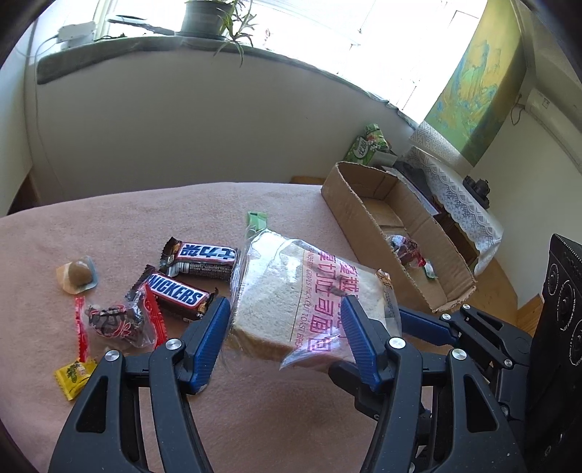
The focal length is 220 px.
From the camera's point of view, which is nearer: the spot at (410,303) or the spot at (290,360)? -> the spot at (290,360)
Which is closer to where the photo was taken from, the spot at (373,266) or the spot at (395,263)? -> the spot at (395,263)
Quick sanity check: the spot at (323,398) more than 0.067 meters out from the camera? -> yes
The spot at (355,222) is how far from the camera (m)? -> 0.279 meters
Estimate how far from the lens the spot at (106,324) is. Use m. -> 0.110 meters
